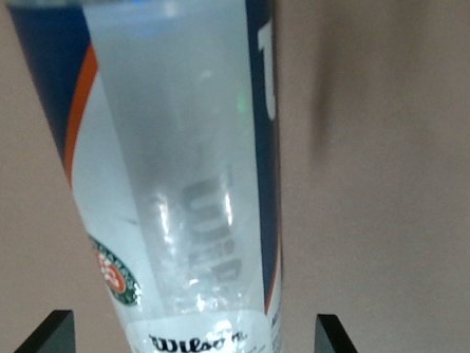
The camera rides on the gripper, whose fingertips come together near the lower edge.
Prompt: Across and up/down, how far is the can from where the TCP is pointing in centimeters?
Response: 0.6 cm left; 10.2 cm up

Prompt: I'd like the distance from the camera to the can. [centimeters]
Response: 8.9 cm

